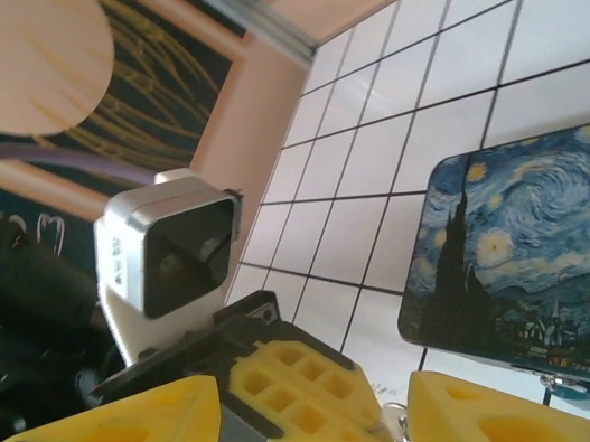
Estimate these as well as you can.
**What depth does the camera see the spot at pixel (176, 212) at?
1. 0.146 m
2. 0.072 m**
1.

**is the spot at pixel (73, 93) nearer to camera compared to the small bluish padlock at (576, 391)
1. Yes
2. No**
2.

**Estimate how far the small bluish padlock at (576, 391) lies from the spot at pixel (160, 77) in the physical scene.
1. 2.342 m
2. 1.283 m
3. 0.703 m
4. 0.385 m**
3.

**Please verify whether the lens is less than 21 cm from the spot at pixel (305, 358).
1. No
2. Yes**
2.

